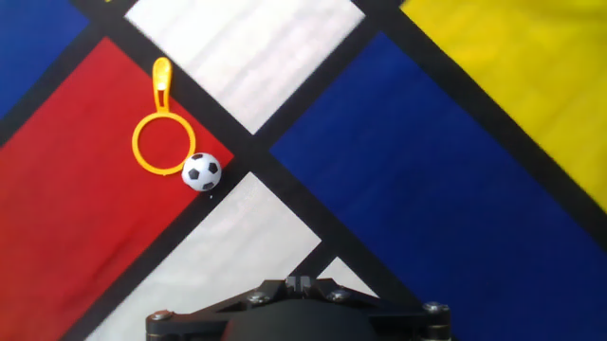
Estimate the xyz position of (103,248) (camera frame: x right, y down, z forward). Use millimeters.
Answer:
(-192, 78, 409)

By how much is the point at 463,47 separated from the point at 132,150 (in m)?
0.328

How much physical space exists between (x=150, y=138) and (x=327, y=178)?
17.3cm

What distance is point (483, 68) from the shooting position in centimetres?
40.7

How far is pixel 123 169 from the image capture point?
0.408 metres

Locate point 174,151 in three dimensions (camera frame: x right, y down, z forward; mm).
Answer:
(-125, -15, 408)

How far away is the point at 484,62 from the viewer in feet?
1.335

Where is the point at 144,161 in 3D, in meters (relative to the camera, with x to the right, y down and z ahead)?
(-0.153, -0.005, 0.407)

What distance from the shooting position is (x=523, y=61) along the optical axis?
1.335 ft

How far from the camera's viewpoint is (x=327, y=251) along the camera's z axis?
41.1 centimetres

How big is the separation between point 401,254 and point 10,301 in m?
0.376

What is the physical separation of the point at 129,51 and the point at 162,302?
240 mm

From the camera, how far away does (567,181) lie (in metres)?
0.409

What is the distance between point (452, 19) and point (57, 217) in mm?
419

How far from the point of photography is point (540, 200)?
1.344 feet

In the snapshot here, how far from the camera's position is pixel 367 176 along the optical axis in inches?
16.10

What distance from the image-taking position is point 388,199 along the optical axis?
16.12 inches

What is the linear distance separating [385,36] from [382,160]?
0.118m
